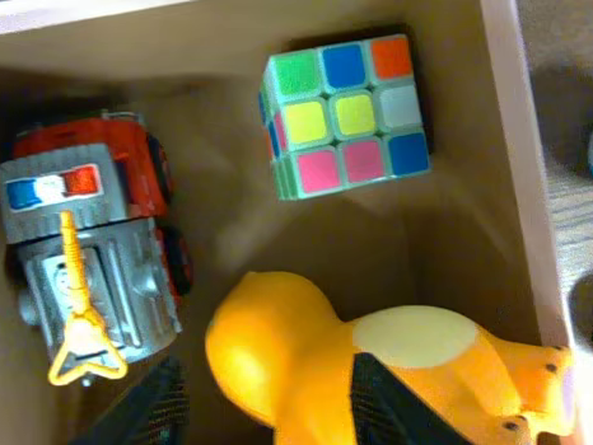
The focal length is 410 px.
Aiming the tool tip at the red-and-grey toy truck seen at (x=93, y=242) without moving forward requires 0.061 meters to the left and 0.006 meters up.
From the hand's current position, the colour cube seen at (x=345, y=115) is to the right.
The TCP must translate sideways to align with the orange-yellow rubber toy seen at (x=295, y=356), by 0.010 meters to the right.
The picture puts the red-and-grey toy truck seen at (x=93, y=242) at a depth of 0.141 meters.
Depth-wise, along the approach, the colour cube seen at (x=345, y=115) lies in front of the fingers by 0.095 meters.
